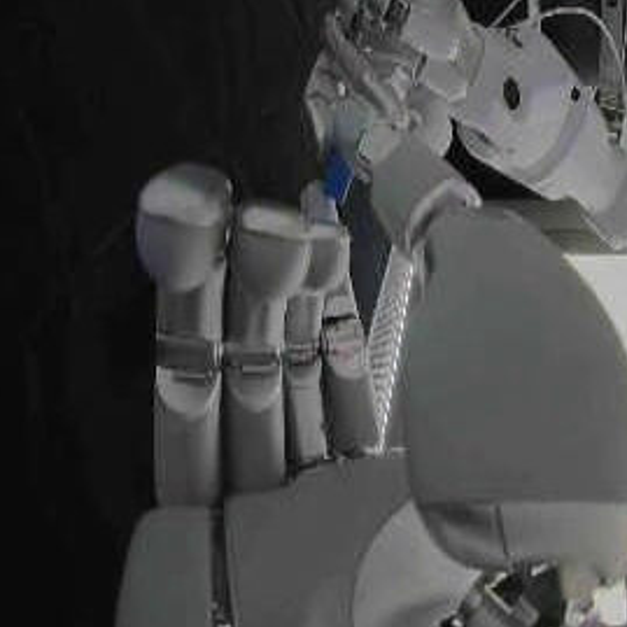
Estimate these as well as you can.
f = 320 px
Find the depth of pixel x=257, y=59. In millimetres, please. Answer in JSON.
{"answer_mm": 1005}

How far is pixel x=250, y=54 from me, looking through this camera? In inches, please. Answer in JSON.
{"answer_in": 38.1}

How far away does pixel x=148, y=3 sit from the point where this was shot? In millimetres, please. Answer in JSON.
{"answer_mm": 564}

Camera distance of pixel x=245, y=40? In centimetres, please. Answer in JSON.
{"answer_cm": 93.2}

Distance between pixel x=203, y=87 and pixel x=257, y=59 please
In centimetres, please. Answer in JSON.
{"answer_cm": 31.6}

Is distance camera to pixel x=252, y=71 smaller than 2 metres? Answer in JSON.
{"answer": true}

